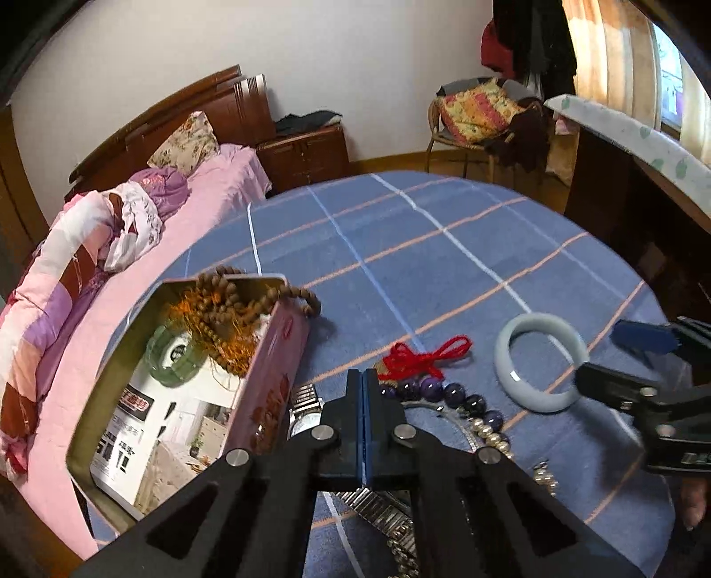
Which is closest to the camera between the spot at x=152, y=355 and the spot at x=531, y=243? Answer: spot at x=152, y=355
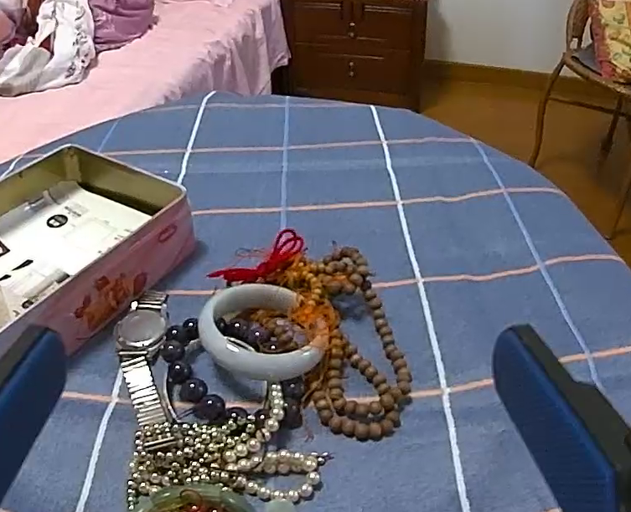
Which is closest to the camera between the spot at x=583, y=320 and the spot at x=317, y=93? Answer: spot at x=583, y=320
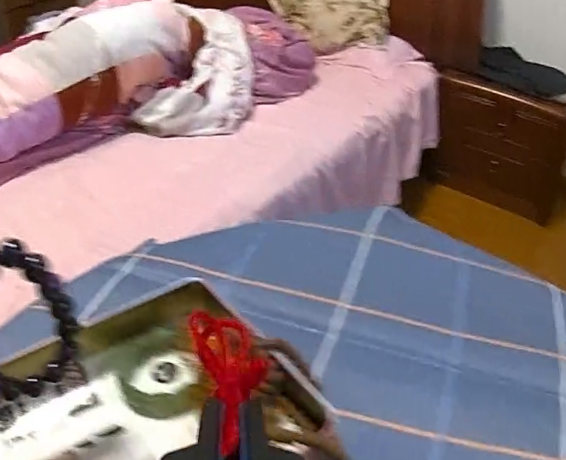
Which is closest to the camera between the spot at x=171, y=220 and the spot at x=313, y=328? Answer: spot at x=313, y=328
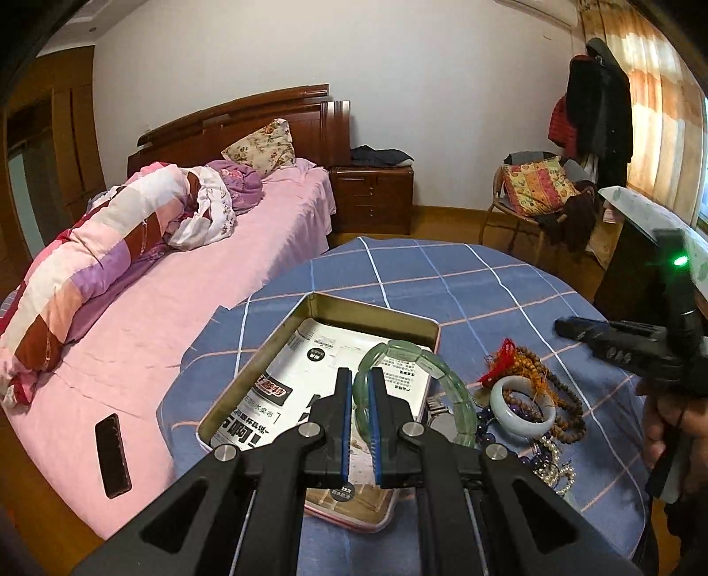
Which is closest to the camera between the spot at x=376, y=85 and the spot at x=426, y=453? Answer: spot at x=426, y=453
